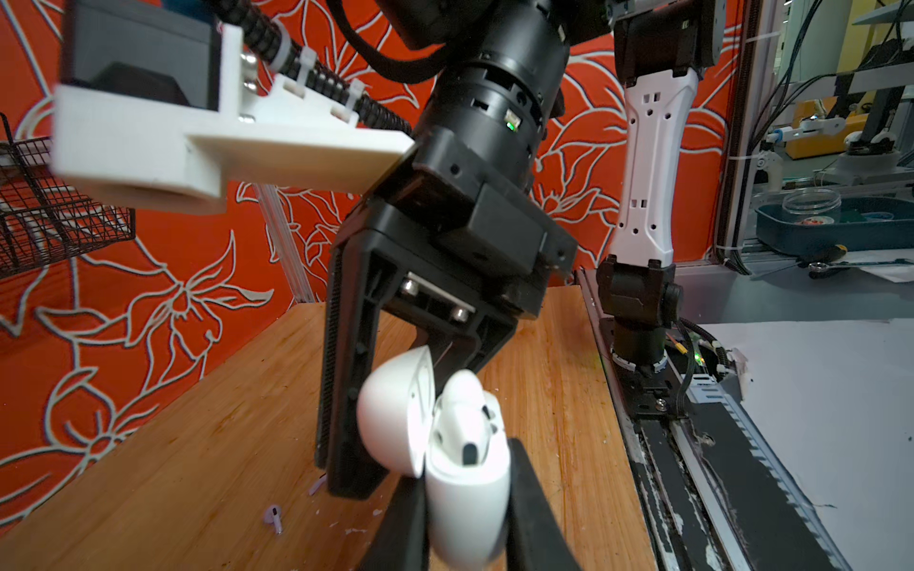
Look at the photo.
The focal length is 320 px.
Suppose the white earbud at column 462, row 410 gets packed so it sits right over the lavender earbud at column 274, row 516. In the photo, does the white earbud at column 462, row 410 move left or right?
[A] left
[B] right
A
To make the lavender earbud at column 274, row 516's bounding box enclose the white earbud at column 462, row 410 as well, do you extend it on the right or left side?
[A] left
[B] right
B
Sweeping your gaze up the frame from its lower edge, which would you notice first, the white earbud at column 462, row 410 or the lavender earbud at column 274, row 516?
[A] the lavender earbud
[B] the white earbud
A
